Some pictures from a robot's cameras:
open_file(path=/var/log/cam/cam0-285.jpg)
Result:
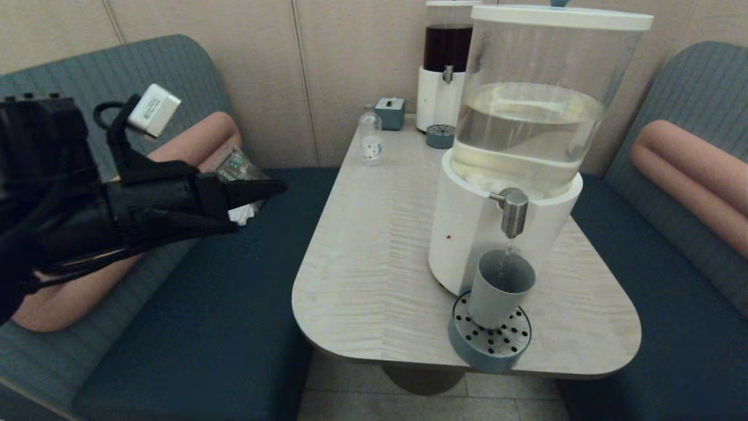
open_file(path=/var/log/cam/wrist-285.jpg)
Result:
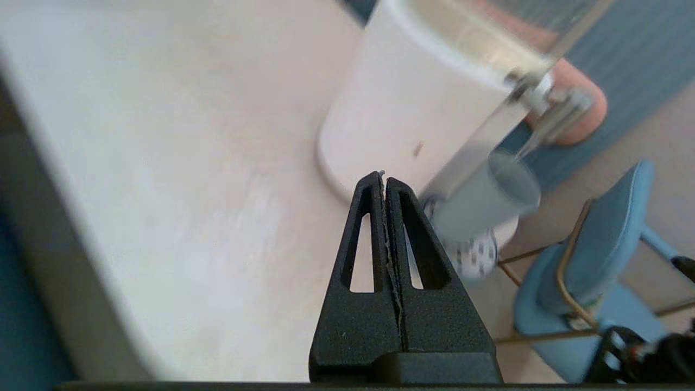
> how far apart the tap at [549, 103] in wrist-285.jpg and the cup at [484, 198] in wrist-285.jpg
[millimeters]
about 116 millimetres
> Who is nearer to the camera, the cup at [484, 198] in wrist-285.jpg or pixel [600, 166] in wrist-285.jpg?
the cup at [484, 198] in wrist-285.jpg
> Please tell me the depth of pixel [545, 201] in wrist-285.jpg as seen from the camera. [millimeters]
about 1360 millimetres
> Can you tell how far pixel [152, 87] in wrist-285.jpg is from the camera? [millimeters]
about 501 millimetres
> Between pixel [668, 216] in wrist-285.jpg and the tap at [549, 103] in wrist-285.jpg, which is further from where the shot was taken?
pixel [668, 216] in wrist-285.jpg
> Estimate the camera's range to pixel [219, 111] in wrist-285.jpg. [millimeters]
about 514 millimetres
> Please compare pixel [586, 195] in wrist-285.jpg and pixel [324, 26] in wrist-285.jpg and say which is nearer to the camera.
pixel [324, 26] in wrist-285.jpg
